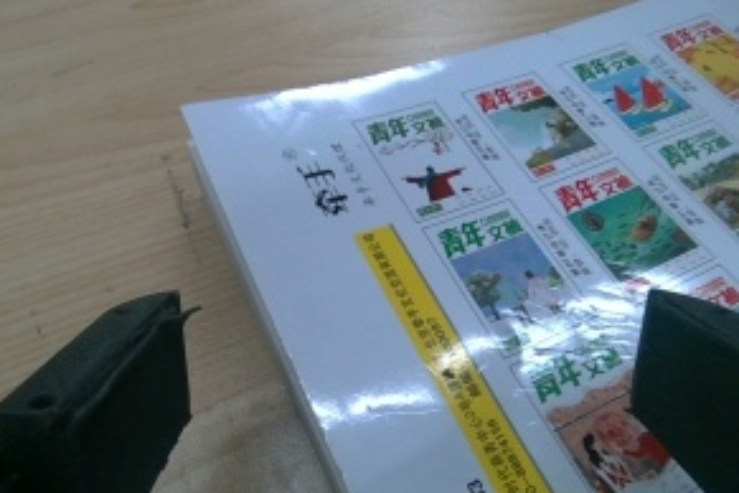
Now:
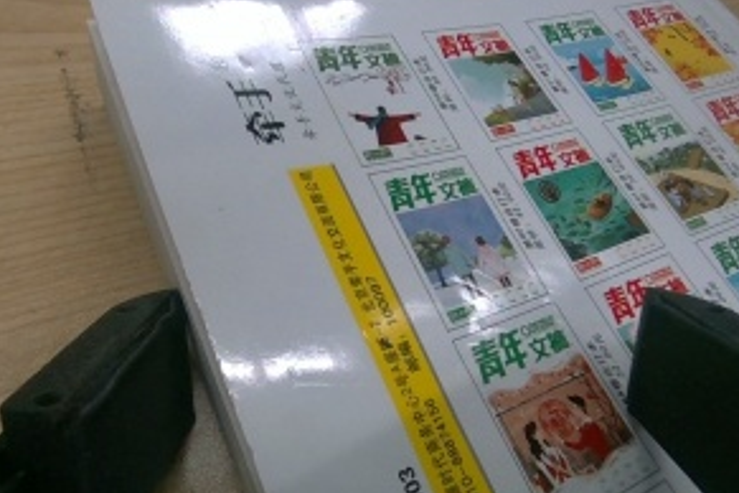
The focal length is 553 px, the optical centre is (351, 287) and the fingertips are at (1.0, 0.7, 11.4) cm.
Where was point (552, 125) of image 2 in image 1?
[591, 158]
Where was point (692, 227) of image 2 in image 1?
out of view
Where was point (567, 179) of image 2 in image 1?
[609, 206]
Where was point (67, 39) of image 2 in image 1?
[169, 145]
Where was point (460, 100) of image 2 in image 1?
[502, 149]
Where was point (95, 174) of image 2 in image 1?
[200, 253]
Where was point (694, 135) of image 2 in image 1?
out of view
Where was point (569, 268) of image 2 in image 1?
[618, 290]
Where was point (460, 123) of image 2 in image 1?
[503, 170]
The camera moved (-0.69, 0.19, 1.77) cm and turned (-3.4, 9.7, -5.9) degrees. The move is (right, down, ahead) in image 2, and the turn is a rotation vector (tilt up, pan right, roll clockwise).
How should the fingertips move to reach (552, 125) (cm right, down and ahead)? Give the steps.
Same point in image 1: (591, 158)
Lens distortion: small
Without the rotation = (591, 158) rotated by (3.4, -9.7, 5.9) degrees = (502, 151)
Parallax in x = 502 - 552 = -50 px
Pixels from centre = 502 - 351 = 151 px
Depth = (focal length * move right - pixels from centre * move ahead) / parallax = (553 * (-0.69) - 151 * 1.77) / (-50) = (-381.57 - 267.27) / (-50) = -648.84 / (-50) = 13.0 cm
Right of the camera = (x - centre x) * depth / focal length = (552 - 351) * 13.0 / 553 = 4.7 cm
Down from the camera = (y - centre y) * depth / focal length = (125 - 287) * 13.0 / 553 = -3.8 cm
Offset = (right, down, depth) - fingertips = (4.7, -3.8, 13.0) - (1.0, 0.7, 11.4) = (3.7, -4.5, 1.6) cm
Between the fingers? no
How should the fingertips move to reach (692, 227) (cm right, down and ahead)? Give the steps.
Same point in image 1: out of view, so can't triangulate
Depth by eye ≈ 12.5 cm
Right of the camera = (x - centre x) * depth / focal length = (692 - 351) * 12.5 / 553 = 7.7 cm
Down from the camera = (y - centre y) * depth / focal length = (227 - 287) * 12.5 / 553 = -1.4 cm
Offset = (right, down, depth) - fingertips = (7.7, -1.4, 12.5) - (1.0, 0.7, 11.4) = (6.7, -2.1, 1.1) cm
Between the fingers? no
